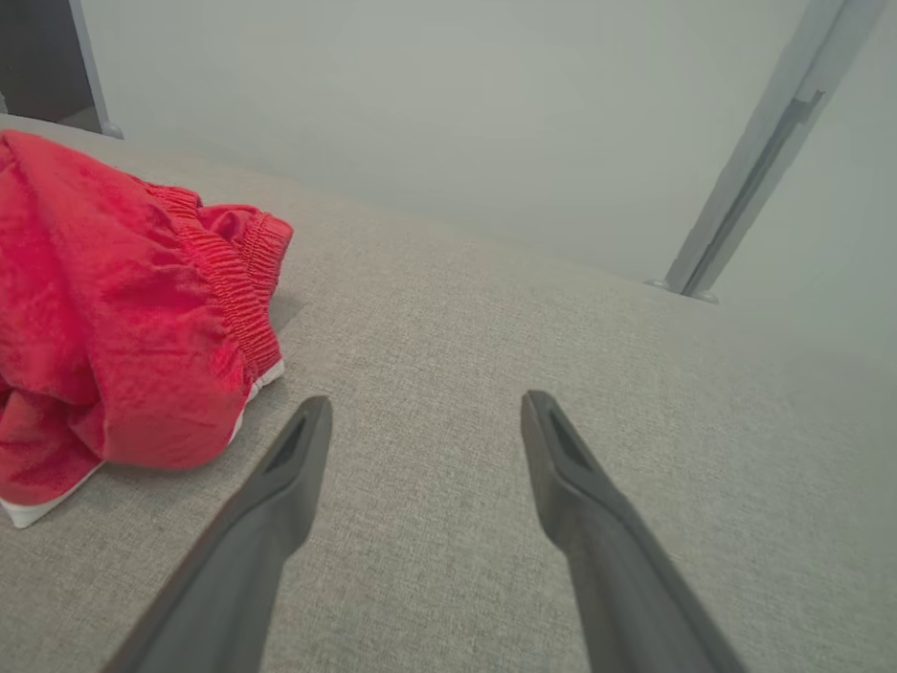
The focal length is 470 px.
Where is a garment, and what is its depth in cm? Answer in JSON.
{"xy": [28, 319], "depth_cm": 14.1}
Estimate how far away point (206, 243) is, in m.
0.194
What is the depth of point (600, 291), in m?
0.373
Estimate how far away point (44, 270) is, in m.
0.148
